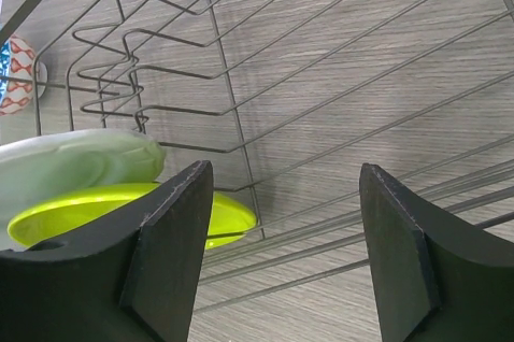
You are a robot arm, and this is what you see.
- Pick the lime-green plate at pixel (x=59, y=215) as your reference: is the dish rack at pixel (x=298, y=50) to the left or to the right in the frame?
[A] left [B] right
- [B] right
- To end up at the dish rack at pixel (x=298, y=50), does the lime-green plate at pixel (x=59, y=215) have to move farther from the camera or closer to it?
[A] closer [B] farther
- [B] farther
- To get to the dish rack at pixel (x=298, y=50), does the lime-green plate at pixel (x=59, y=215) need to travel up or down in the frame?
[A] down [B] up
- [B] up
